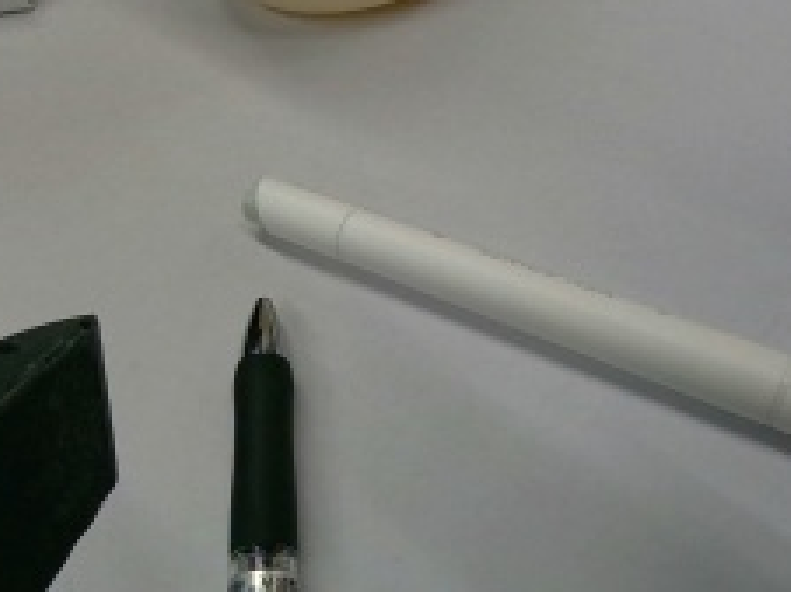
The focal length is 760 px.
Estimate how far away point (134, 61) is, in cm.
23.0
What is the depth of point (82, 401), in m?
0.081
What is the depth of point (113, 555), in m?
0.142
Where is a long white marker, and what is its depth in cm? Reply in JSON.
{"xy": [789, 394], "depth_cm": 12.6}
